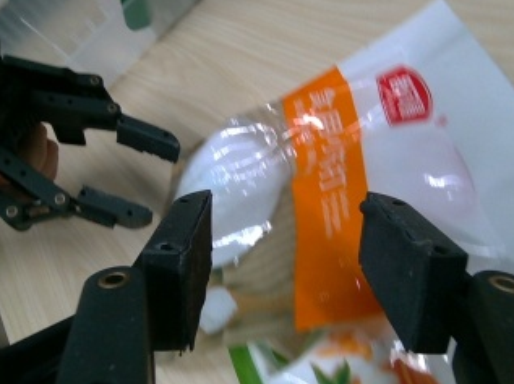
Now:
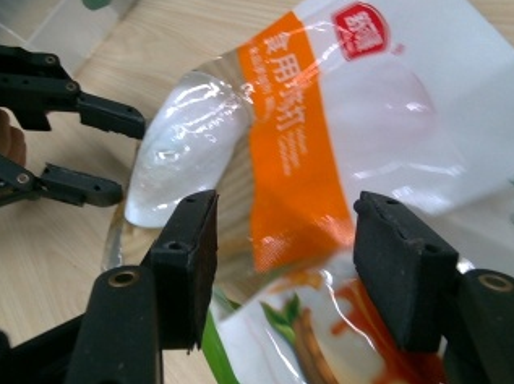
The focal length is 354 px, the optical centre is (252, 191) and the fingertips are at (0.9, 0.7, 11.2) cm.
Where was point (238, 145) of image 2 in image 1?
[281, 199]
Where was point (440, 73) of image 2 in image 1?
[481, 154]
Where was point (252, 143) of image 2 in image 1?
[294, 198]
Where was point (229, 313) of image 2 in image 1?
[277, 369]
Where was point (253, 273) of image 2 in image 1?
[298, 331]
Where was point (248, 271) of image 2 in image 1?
[293, 329]
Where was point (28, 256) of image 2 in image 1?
[56, 271]
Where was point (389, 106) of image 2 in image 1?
[431, 178]
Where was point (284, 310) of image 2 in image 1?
[335, 377]
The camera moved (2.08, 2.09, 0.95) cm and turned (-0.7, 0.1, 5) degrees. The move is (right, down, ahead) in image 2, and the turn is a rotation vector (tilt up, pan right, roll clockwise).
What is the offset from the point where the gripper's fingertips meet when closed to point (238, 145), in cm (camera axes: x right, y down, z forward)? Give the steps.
Same point in image 1: (281, 199)
Lens distortion: small
Corrected for the turn = (281, 199) rotated by (0.7, -0.1, -5) degrees = (281, 192)
Shift in y = 192 - 145 = 47 px
Pixels from centre = 192 - 191 = 1 px
Depth = (focal length · move down - pixels from centre · move ahead) / shift = (354 · 2.09 - 1 · 0.95) / 47 = (739.86 - 0.95) / 47 = 738.91 / 47 = 15.7 cm
Right of the camera = (x - centre x) · depth / focal length = (238 - 252) · 15.7 / 354 = -0.6 cm
Down from the camera = (y - centre y) · depth / focal length = (145 - 191) · 15.7 / 354 = -2.0 cm
From the fingertips = (right, down, depth) - fingertips = (-0.6, -2.0, 15.7) - (0.9, 0.7, 11.2) = (-1.5, -2.7, 4.5) cm
Between the fingers? no
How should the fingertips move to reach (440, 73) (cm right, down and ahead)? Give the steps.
Same point in image 1: (481, 154)
Lens distortion: small
Corrected for the turn = (481, 154) rotated by (0.7, -0.1, -5) degrees = (476, 130)
Shift in y = 130 - 73 = 57 px
Pixels from centre = 130 - 191 = -61 px
Depth = (focal length · move down - pixels from centre · move ahead) / shift = (354 · 2.09 - (-61) · 0.95) / 57 = (739.86 - (-57.95)) / 57 = 797.81 / 57 = 14.0 cm
Right of the camera = (x - centre x) · depth / focal length = (440 - 252) · 14.0 / 354 = 7.4 cm
Down from the camera = (y - centre y) · depth / focal length = (73 - 191) · 14.0 / 354 = -4.7 cm
From the fingertips = (right, down, depth) - fingertips = (7.4, -4.7, 14.0) - (0.9, 0.7, 11.2) = (6.5, -5.4, 2.8) cm
Between the fingers? no
